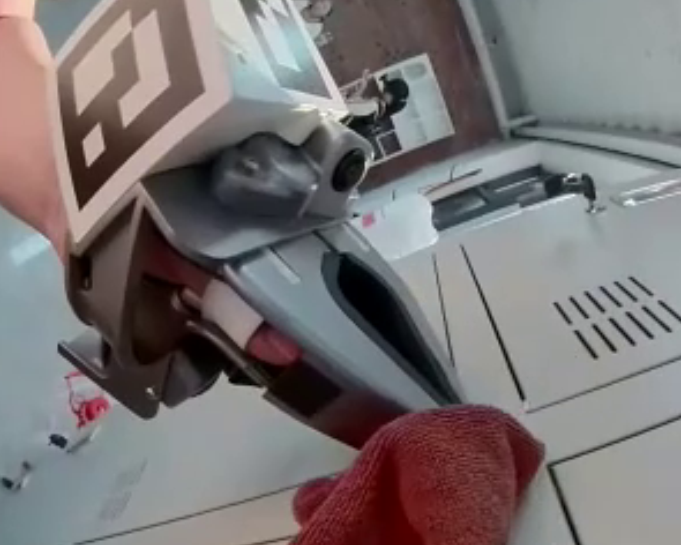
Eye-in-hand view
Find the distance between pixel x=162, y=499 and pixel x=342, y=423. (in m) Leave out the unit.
0.230
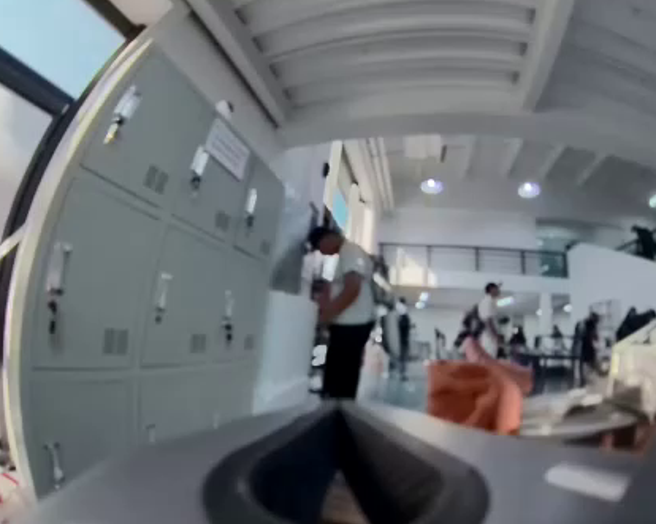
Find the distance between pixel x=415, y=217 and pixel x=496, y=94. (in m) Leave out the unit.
6.034
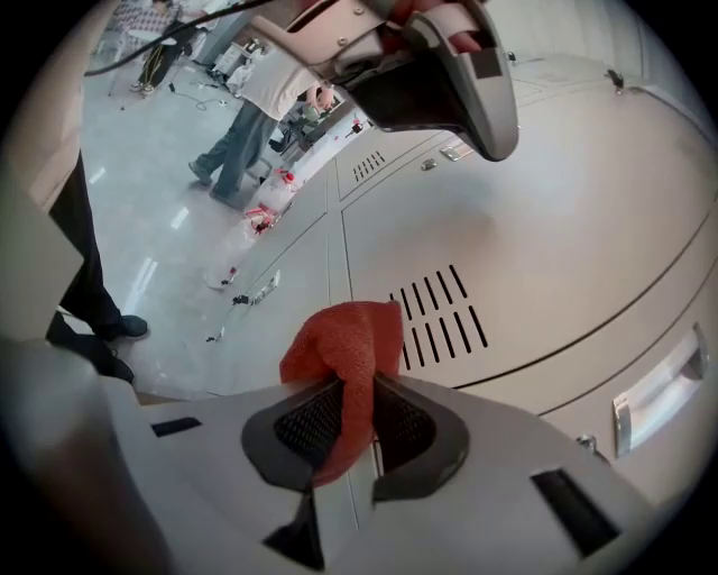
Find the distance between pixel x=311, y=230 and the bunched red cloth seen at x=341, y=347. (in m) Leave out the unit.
0.260
